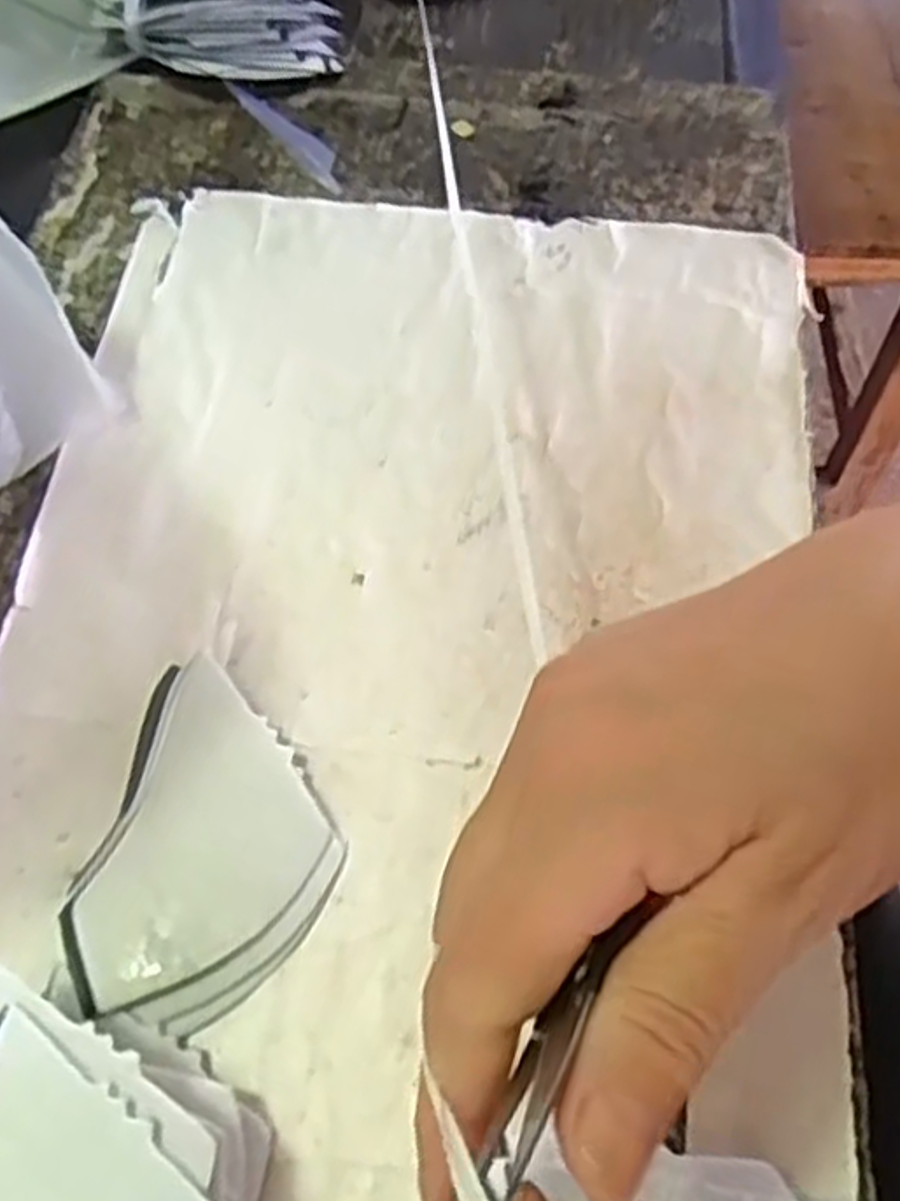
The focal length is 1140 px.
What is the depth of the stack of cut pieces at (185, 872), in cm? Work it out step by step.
Opposite edges: (232, 679), (88, 1020)
True size ≈ 10.2 cm
Size in the image = √((232 − 88)² + (1020 − 679)²) = 370 px
Depth = focal length × true size ÷ size in the image = 1140 × 10.2 ÷ 370 = 31.4 cm
